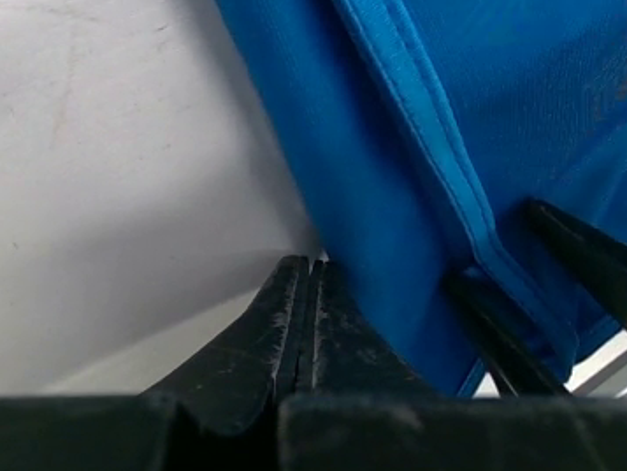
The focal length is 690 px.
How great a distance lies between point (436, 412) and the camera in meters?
0.03

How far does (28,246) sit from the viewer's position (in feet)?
0.38

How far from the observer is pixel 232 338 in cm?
10.0

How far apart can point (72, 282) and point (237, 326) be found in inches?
1.47

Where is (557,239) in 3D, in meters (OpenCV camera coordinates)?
(0.060, 0.001, 0.168)

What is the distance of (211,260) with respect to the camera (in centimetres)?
13.8

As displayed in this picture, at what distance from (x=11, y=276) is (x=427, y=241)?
3.44 inches

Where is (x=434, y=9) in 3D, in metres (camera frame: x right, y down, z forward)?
(0.023, -0.043, 0.127)

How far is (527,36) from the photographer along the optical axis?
0.471ft

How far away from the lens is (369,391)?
0.08 metres

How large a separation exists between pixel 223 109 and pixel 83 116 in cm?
2.4

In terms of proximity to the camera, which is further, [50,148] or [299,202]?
[299,202]

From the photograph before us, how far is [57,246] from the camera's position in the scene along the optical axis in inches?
4.66

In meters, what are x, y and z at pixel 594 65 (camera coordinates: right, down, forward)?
(0.068, -0.041, 0.161)

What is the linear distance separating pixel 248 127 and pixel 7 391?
66 mm

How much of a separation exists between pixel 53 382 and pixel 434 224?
3.38 inches

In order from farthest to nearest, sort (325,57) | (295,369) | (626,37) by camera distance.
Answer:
(626,37) > (325,57) > (295,369)

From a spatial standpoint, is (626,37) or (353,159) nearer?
(353,159)

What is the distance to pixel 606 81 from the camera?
6.53 inches

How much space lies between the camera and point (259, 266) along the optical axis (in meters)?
0.15

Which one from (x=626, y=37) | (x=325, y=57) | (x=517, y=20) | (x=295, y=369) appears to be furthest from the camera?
(x=626, y=37)

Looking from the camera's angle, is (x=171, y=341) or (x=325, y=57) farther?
(x=171, y=341)

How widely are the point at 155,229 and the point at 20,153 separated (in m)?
0.03
